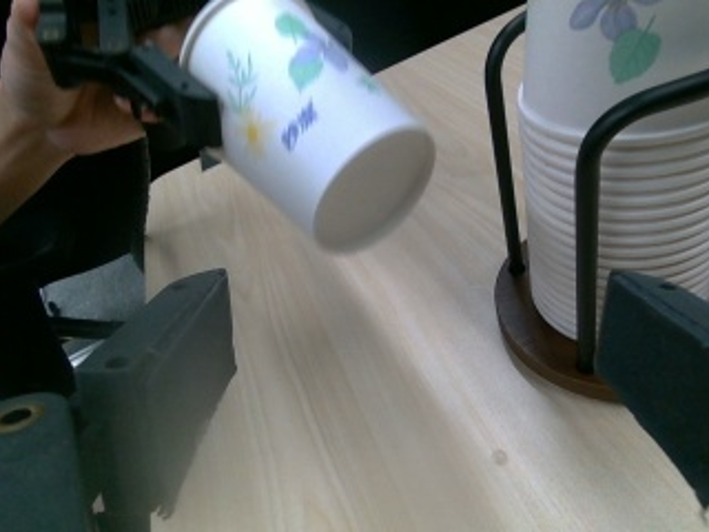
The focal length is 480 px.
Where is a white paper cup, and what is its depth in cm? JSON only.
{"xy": [329, 147], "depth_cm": 14.4}
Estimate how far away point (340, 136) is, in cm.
14.4
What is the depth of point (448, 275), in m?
0.27
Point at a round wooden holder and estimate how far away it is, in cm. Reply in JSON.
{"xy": [539, 346], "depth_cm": 20.8}
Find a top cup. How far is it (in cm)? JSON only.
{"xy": [608, 47], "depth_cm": 12.5}
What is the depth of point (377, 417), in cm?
22.1
